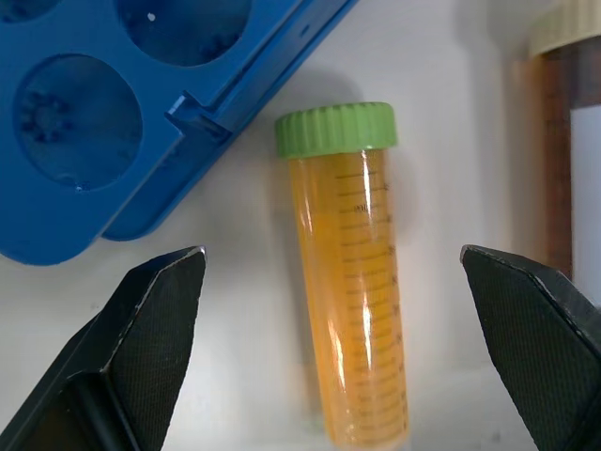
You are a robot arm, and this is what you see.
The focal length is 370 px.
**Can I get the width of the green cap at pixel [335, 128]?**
about 13mm

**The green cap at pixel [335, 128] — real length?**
about 35mm

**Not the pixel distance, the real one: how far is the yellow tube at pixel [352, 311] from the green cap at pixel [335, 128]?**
about 54mm

